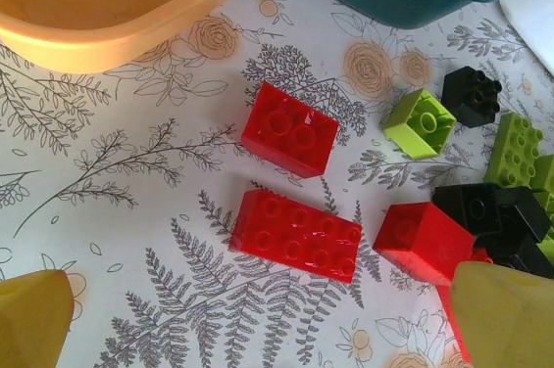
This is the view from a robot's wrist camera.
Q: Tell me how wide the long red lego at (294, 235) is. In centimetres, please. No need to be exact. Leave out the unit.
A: 3
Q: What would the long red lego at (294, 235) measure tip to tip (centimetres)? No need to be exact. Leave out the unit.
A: 7
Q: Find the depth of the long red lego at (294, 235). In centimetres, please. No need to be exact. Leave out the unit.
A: 19
